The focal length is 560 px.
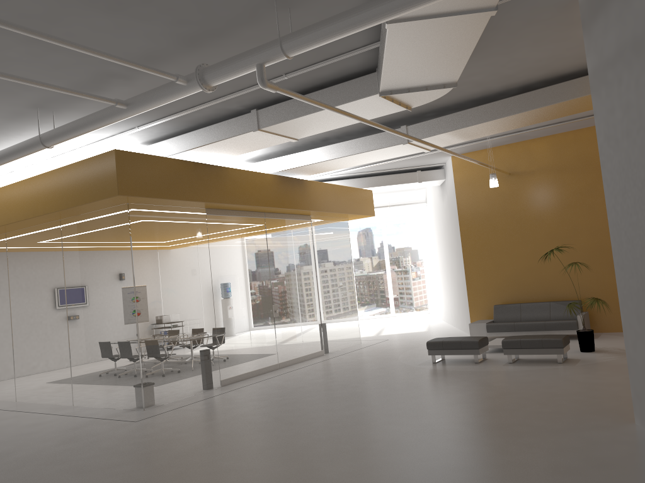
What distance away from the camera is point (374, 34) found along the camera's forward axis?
21.1 ft

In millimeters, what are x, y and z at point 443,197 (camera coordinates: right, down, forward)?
(3414, -1250, 15726)

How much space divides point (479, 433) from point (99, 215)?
6845 mm

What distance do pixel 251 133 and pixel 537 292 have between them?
26.0ft

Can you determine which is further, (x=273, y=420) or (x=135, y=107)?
(x=273, y=420)

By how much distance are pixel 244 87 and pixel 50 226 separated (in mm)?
4908

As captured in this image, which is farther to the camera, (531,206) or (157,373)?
(531,206)

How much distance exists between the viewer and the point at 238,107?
8.55 meters

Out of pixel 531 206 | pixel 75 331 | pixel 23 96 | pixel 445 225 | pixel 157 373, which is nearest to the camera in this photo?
pixel 23 96

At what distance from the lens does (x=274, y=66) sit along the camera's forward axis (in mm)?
7053

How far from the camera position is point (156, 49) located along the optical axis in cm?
623

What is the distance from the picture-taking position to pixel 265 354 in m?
11.3

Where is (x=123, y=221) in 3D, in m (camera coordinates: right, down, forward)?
(-3.19, -0.33, 8.97)

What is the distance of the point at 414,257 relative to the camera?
2190 cm

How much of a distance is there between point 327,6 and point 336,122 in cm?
292

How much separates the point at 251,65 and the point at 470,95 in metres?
4.69

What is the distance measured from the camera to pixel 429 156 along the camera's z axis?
13733mm

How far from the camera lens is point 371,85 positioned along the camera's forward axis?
7.37m

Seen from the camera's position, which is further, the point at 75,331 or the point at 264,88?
the point at 75,331

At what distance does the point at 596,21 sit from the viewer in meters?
5.59

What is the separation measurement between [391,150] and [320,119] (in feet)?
8.39

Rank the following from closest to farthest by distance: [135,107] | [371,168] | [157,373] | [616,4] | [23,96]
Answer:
[616,4] → [135,107] → [23,96] → [157,373] → [371,168]

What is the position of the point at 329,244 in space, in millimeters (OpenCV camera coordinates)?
(178, 85, 13765)
